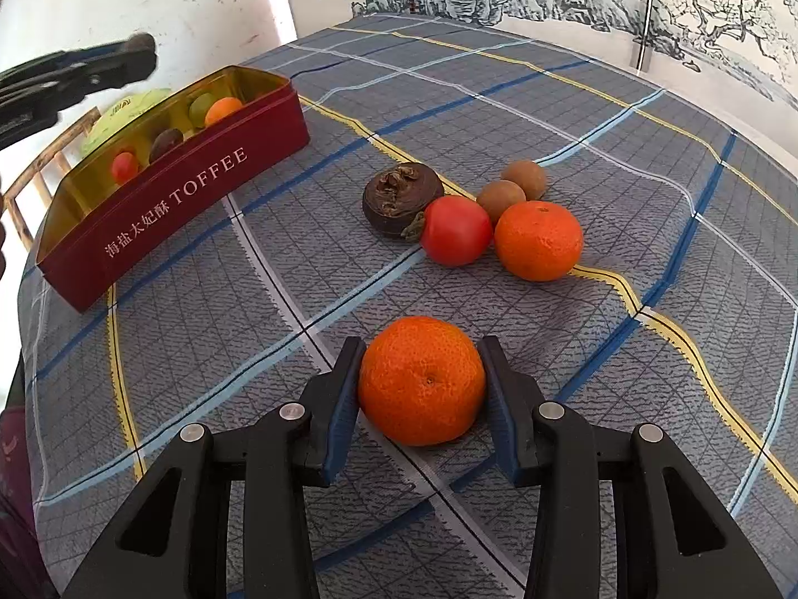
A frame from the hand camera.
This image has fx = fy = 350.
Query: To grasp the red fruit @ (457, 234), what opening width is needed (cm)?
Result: 2.9
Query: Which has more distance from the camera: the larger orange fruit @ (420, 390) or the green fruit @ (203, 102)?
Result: green fruit
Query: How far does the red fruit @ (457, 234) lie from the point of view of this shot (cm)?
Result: 13.9
